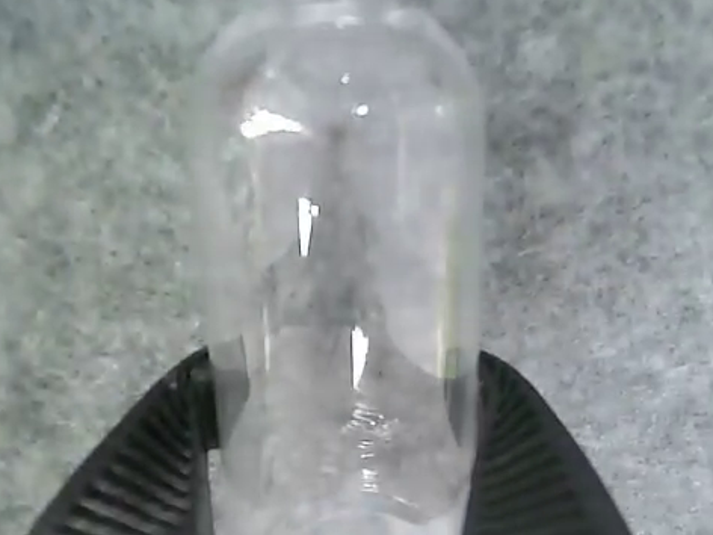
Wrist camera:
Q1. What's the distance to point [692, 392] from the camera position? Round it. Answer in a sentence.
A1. Point [692, 392] has a depth from the camera of 15 centimetres.

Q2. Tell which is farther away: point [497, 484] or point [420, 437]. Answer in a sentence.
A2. When point [497, 484] and point [420, 437] are compared by camera distance, the farther is point [420, 437].

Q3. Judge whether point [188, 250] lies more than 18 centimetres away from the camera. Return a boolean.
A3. False

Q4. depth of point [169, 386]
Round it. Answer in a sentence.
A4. The camera sees point [169, 386] at a depth of 11 centimetres.

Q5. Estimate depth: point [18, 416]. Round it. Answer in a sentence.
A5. Measured from the camera, point [18, 416] is 14 centimetres away.

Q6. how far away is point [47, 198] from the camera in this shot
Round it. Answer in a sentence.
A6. Measured from the camera, point [47, 198] is 12 centimetres away.

